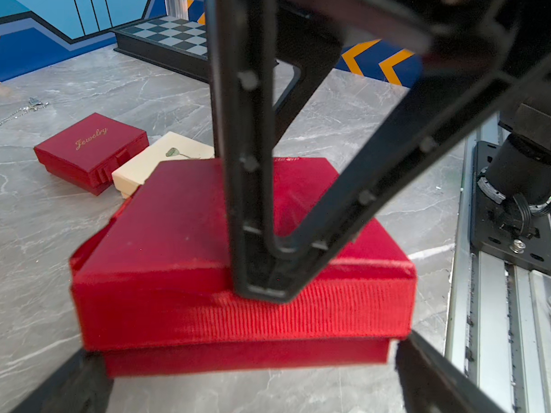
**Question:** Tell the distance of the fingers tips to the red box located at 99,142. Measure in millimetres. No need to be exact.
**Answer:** around 315 mm

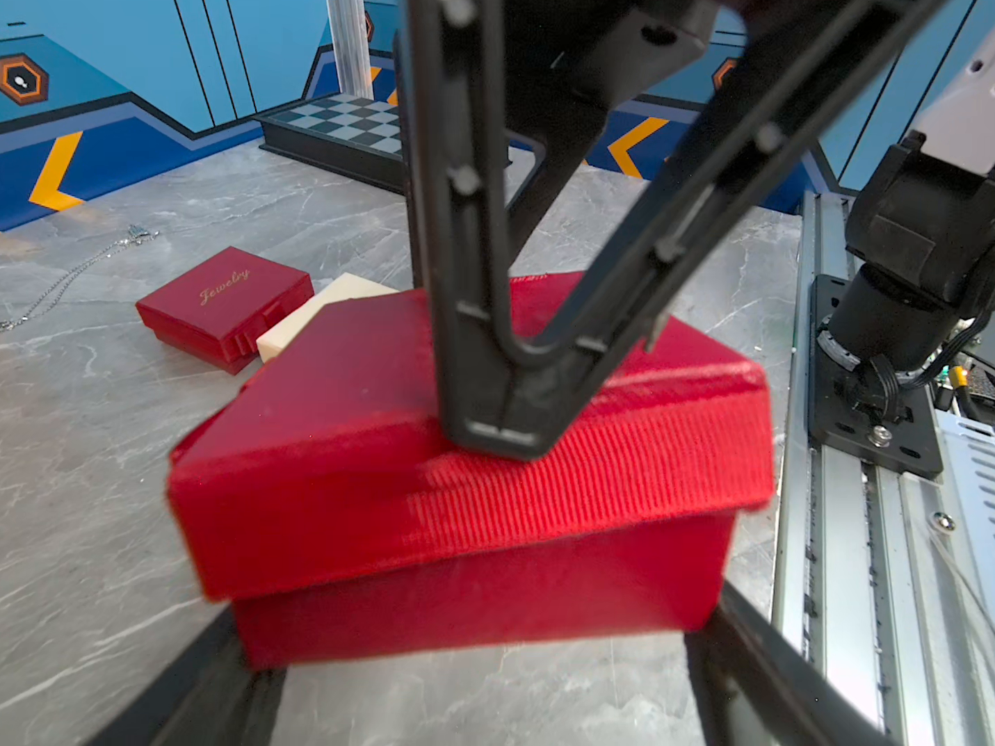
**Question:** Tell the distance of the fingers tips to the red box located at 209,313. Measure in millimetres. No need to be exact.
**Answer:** around 305 mm

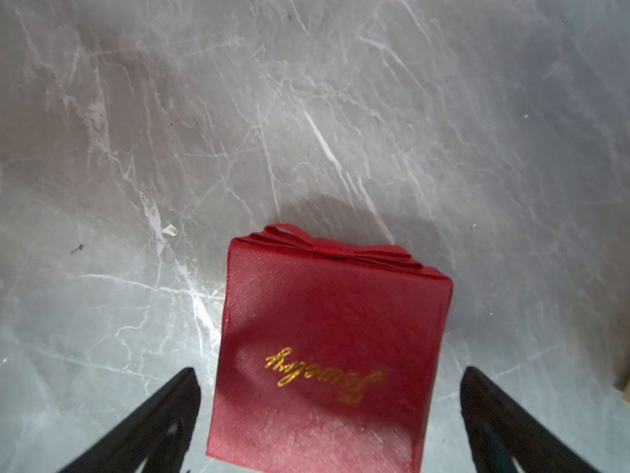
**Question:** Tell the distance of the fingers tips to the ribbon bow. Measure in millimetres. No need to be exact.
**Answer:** around 53 mm

